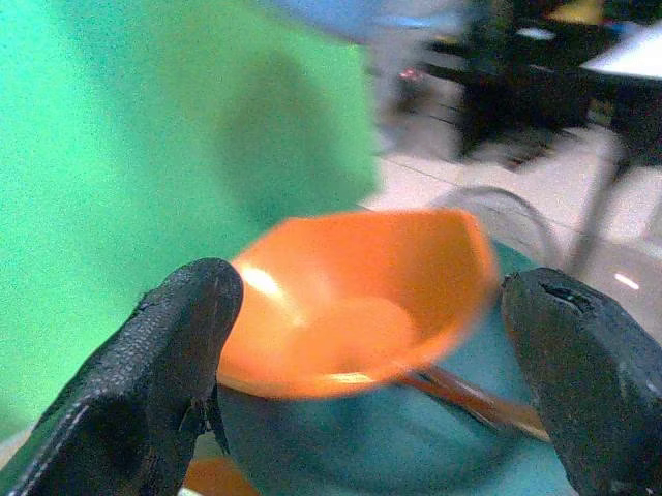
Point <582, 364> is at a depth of 72 millimetres.
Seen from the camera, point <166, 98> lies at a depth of 280 millimetres.
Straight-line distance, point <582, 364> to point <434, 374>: 210 millimetres.
